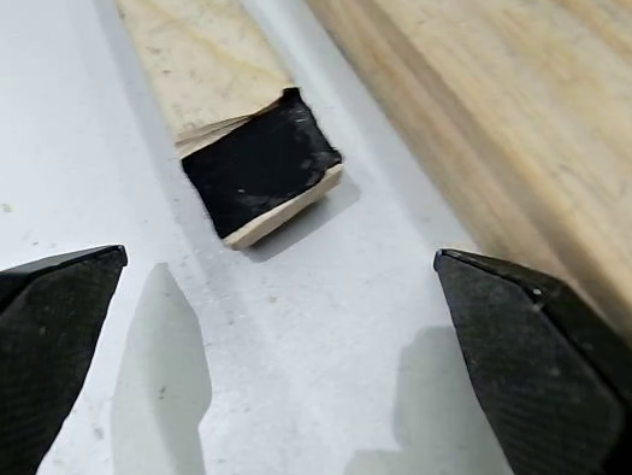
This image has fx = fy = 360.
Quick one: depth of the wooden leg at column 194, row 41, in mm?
The camera is 112 millimeters from the wooden leg at column 194, row 41.
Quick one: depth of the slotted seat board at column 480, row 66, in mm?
The camera is 97 millimeters from the slotted seat board at column 480, row 66.
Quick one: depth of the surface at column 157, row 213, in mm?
The camera is 116 millimeters from the surface at column 157, row 213.
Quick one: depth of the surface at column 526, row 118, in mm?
The camera is 90 millimeters from the surface at column 526, row 118.
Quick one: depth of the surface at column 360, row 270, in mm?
The camera is 107 millimeters from the surface at column 360, row 270.
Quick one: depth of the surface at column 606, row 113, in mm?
The camera is 91 millimeters from the surface at column 606, row 113.
